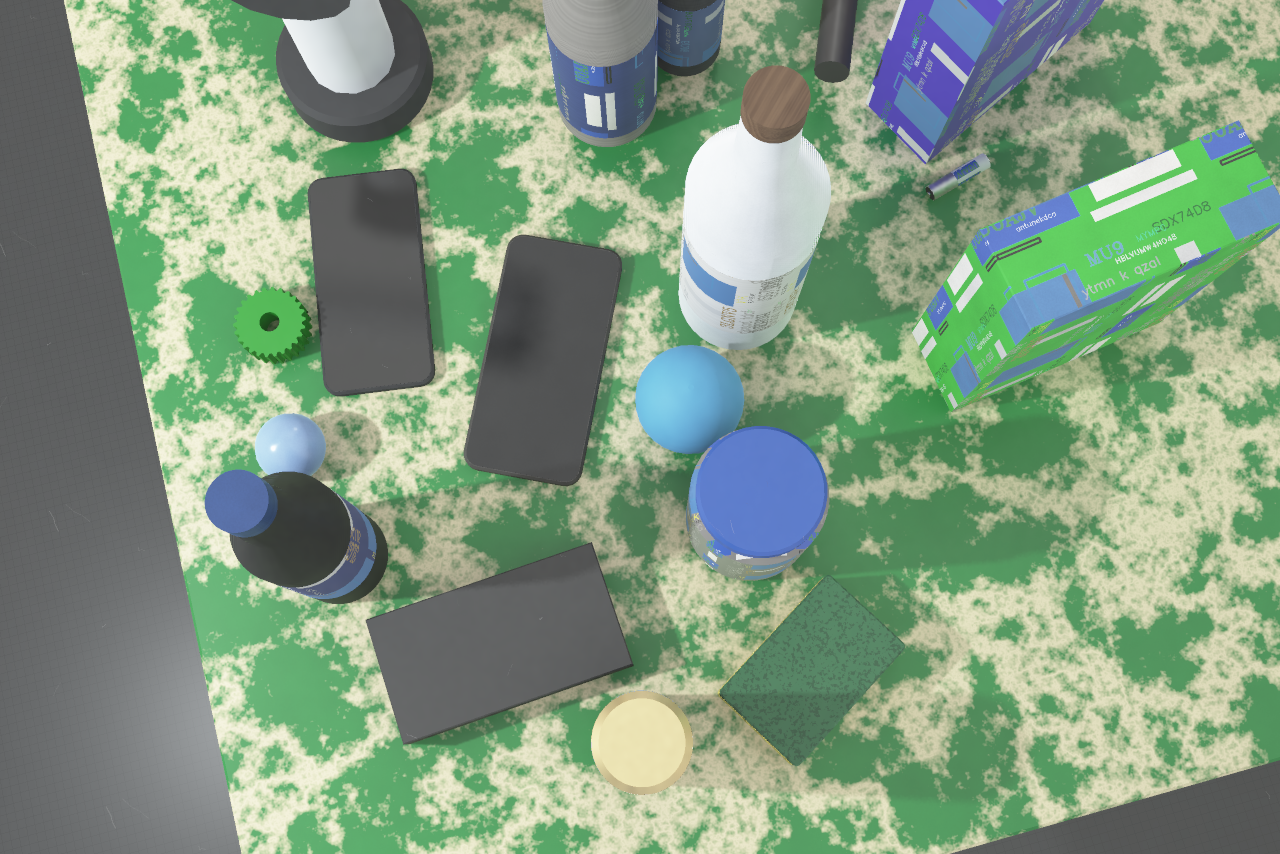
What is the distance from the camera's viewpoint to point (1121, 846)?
67.82 inches

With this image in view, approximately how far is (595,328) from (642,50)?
0.586 feet

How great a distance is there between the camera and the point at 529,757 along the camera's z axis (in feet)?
2.895

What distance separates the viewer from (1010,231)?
738 mm

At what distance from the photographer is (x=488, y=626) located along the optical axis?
87.2cm

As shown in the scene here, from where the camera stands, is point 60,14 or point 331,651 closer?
point 331,651

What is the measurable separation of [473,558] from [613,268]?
205mm

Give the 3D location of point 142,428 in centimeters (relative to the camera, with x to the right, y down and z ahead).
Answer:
(-62.6, 0.2, 183.2)

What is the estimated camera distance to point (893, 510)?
2.987ft

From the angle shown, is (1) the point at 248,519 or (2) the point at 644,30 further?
(2) the point at 644,30

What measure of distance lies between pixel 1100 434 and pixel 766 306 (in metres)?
0.243

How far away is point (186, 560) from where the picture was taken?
0.908 metres

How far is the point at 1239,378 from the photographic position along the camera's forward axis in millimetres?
925

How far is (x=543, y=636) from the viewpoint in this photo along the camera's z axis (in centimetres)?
87.1

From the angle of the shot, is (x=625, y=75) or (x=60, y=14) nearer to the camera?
(x=625, y=75)

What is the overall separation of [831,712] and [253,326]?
429 mm

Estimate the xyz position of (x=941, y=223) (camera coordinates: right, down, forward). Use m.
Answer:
(0.196, -0.132, 0.947)
